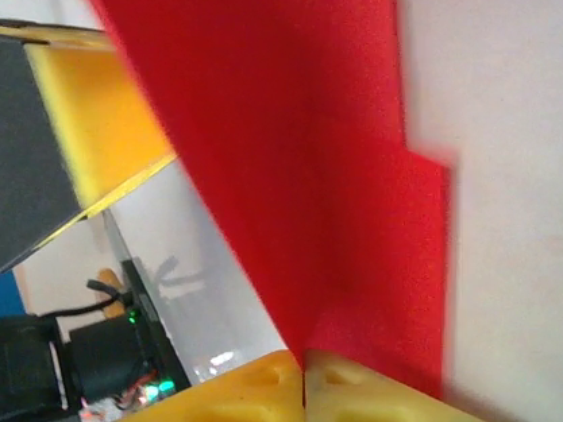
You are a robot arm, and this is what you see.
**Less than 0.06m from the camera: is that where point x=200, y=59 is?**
no

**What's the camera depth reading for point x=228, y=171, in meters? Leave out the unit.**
0.089

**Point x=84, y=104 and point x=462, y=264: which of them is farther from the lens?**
point x=84, y=104

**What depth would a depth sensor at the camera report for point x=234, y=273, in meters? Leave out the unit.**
0.199

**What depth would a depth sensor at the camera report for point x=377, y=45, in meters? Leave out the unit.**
0.074

